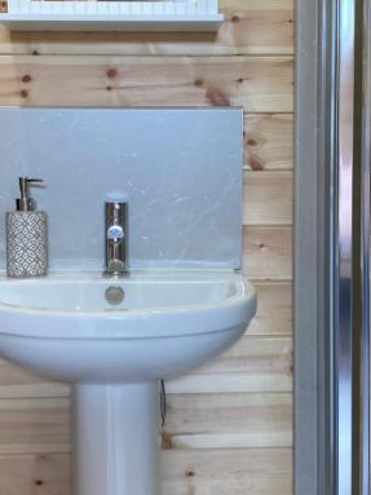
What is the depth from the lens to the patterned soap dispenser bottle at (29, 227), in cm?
138.1
